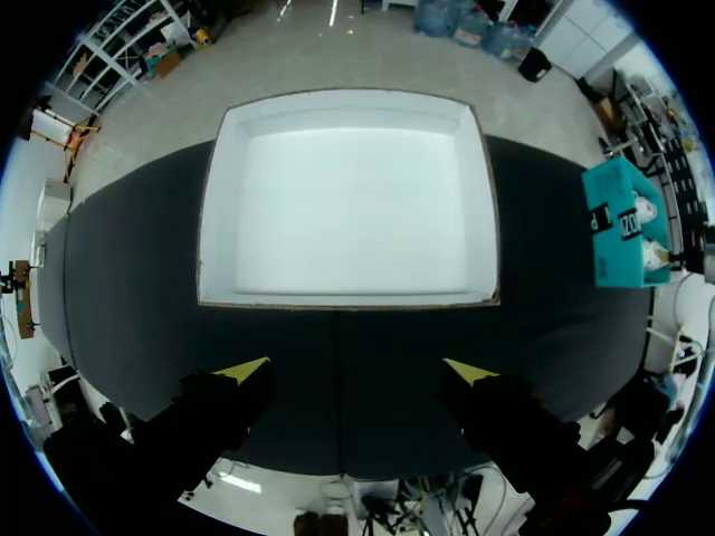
Query: So how far away from us is the spot at column 264, row 247 in this picture, in meters?
Result: 0.351
Query: So how far away from us is the spot at column 173, row 168 in this picture, in meters?
Result: 0.355
Query: So how far away from us is the spot at column 372, row 363 in this picture, in meters?
Result: 0.351
Query: So how far away from us is the spot at column 212, row 356 in this picture, in meters?
Result: 0.352
Query: So how far away from us is the spot at column 429, row 280 in this picture, in meters?
Result: 0.350
